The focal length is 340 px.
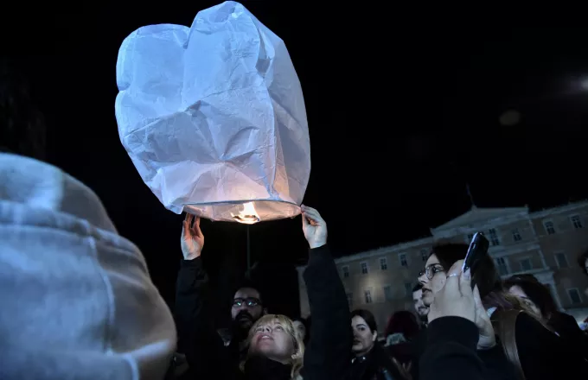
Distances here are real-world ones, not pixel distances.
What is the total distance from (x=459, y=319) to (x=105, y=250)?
0.86 meters

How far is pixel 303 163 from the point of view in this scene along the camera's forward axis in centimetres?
129

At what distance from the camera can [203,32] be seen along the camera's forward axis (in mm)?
1240

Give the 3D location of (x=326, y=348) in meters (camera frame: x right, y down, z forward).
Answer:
(0.14, 0.66, 1.44)

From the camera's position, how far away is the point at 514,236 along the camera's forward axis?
562 centimetres

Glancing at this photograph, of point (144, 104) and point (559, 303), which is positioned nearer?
point (144, 104)

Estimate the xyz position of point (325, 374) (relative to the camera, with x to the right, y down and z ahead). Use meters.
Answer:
(0.13, 0.76, 1.41)

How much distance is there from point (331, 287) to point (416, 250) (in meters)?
5.27

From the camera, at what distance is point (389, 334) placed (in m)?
3.41

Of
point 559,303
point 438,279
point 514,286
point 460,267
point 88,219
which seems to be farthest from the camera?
point 559,303

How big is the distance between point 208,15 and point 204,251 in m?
5.51

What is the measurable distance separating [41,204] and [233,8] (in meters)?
1.11

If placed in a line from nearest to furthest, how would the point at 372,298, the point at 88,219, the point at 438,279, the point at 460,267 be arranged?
the point at 88,219, the point at 460,267, the point at 438,279, the point at 372,298

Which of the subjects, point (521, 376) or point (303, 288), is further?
point (303, 288)

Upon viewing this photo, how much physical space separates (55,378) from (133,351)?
87mm

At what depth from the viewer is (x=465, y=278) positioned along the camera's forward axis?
38.0 inches

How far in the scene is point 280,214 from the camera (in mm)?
1394

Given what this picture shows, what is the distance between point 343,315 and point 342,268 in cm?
546

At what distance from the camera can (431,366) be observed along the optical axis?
0.85m

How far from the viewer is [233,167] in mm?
1196

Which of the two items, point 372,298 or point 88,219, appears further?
point 372,298

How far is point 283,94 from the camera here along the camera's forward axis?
123 cm

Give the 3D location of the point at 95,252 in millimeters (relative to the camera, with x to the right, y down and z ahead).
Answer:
(-233, 74, 405)
